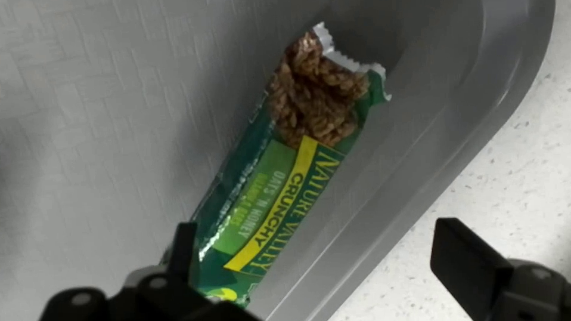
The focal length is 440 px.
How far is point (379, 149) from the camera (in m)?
0.207
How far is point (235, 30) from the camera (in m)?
0.167
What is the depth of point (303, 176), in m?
0.177
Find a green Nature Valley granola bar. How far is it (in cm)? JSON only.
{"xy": [297, 140], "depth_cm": 16.8}
